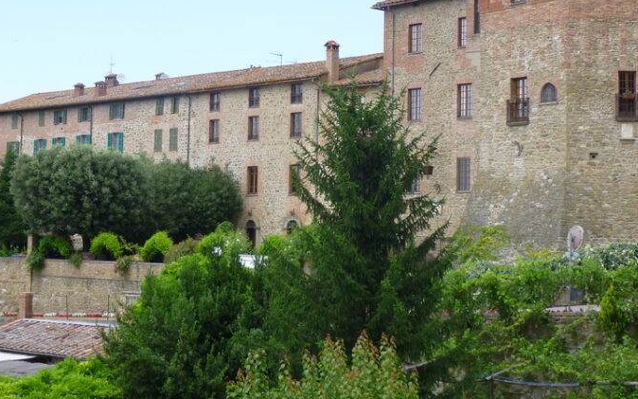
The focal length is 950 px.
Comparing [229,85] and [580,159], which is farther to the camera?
[229,85]

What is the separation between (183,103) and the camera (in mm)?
47015

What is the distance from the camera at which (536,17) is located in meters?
28.2

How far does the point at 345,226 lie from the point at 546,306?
18.2 ft

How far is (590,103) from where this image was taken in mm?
27149

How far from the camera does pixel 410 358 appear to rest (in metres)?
14.5

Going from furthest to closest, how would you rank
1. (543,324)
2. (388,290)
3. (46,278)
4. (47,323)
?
1. (46,278)
2. (47,323)
3. (543,324)
4. (388,290)

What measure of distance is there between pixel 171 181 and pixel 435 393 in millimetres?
28734

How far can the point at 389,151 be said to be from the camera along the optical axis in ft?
50.7

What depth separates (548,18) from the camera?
1095 inches

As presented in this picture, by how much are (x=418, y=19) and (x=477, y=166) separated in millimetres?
7916

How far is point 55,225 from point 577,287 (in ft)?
88.0

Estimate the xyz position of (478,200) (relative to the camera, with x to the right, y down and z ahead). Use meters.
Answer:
(5.03, 0.03, 29.63)

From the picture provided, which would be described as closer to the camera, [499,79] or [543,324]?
[543,324]

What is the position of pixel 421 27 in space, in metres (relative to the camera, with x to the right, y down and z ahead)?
(3.92, -6.59, 35.92)

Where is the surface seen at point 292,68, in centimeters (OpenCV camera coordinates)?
(-126, -616, 4480)

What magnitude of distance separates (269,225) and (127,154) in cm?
684

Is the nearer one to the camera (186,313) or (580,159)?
(186,313)

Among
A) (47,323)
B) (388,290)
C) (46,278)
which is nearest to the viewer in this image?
(388,290)

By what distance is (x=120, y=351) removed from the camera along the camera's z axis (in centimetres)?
1989

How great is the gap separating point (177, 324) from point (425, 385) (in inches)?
270

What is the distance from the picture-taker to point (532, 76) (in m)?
28.3

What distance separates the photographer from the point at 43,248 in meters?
40.8
